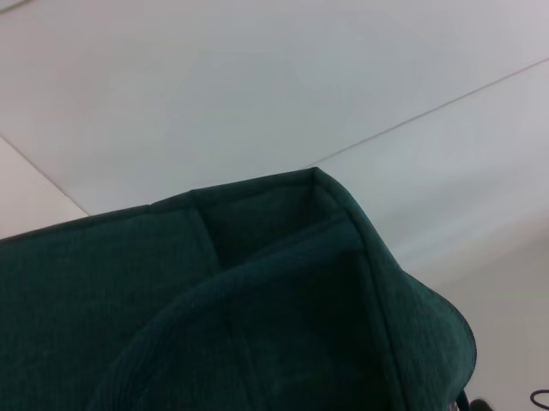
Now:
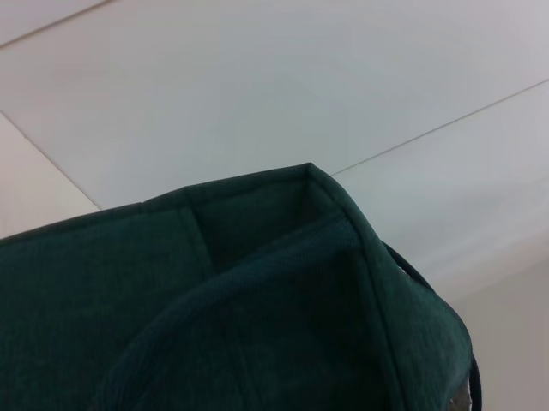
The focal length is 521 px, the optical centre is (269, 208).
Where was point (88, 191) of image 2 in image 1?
[67, 177]
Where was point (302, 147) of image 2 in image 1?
[289, 131]
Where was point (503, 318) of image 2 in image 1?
[488, 301]
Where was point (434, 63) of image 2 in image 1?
[425, 44]
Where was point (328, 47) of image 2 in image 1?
[316, 26]
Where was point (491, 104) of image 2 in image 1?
[482, 87]
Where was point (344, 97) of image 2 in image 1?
[333, 79]
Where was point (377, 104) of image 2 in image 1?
[367, 87]
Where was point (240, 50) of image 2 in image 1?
[224, 29]
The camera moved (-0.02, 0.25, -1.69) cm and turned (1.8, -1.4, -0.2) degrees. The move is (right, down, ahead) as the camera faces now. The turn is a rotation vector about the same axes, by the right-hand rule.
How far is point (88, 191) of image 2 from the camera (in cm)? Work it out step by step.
In image 1: (67, 177)
Lens distortion: small
Corrected for the turn = (67, 177) rotated by (-1.8, 1.4, 0.2) degrees = (82, 193)
Disparity in x = 82 - 88 = -6 px, too small to triangulate
Depth by eye ≈ 56.3 cm
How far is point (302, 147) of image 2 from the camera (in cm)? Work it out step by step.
In image 1: (289, 131)
Lens distortion: small
Corrected for the turn = (289, 131) rotated by (-1.8, 1.4, 0.2) degrees = (302, 148)
Disparity in y = 148 - 147 = 1 px, too small to triangulate
Depth by eye ≈ 63.7 cm
